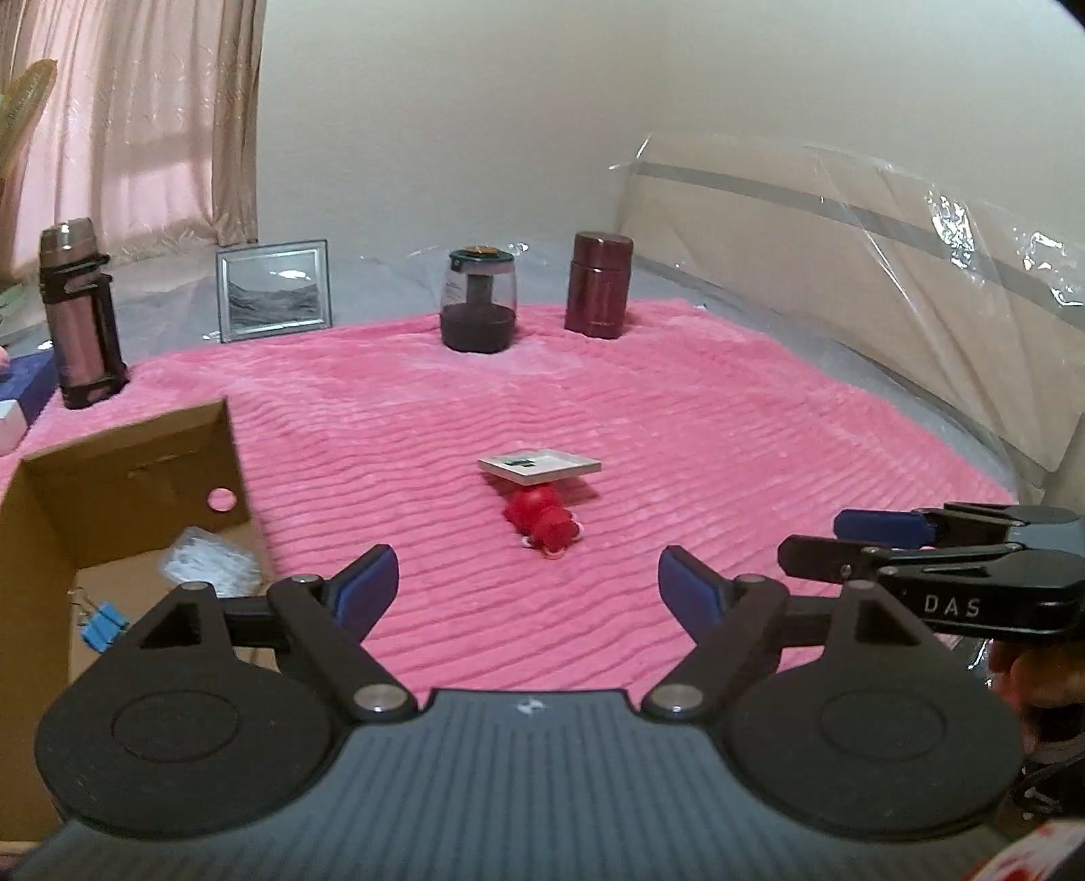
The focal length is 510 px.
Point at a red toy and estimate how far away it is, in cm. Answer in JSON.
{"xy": [548, 527], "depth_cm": 41.4}
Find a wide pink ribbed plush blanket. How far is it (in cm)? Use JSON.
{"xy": [725, 444], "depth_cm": 60.8}
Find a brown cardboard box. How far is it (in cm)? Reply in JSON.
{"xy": [119, 503], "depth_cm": 32.3}
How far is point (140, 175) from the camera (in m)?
1.40
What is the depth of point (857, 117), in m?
0.92
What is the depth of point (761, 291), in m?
1.25
